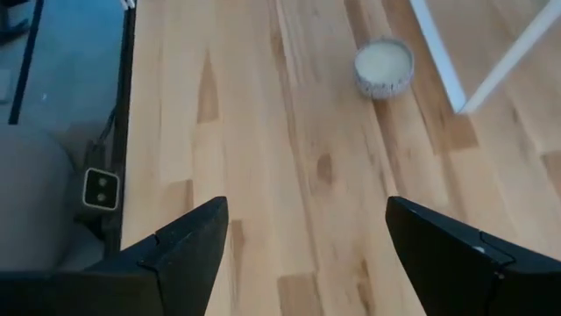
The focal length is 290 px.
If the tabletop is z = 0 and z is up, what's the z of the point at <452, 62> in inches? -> 0.0
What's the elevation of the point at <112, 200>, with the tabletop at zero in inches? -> 0.7
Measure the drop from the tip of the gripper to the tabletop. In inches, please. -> 7.3
